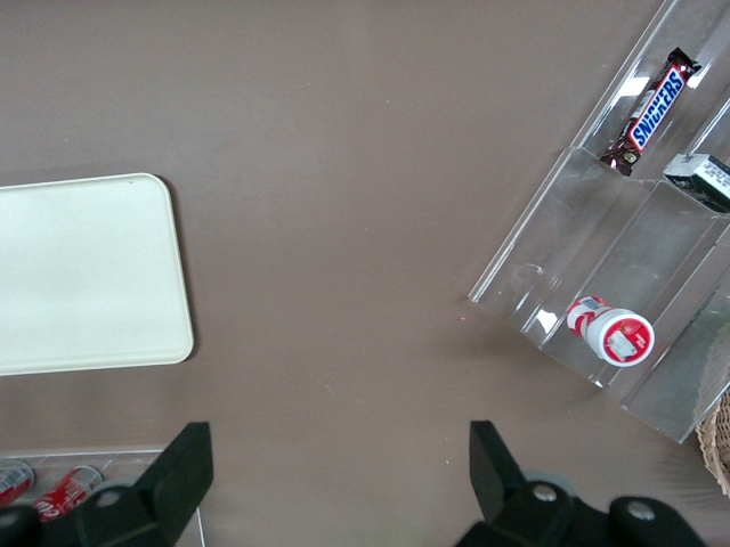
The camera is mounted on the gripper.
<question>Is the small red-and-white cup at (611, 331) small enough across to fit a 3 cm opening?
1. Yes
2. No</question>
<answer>2.</answer>
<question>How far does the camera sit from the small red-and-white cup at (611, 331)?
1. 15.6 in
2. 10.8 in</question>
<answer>1.</answer>
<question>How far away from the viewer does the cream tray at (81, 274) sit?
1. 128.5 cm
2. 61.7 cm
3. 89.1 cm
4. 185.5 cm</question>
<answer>2.</answer>
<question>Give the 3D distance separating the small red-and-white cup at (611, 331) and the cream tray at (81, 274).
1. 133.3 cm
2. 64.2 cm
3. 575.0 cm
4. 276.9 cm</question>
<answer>2.</answer>
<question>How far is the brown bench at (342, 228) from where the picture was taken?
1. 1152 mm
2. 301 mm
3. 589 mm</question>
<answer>3.</answer>
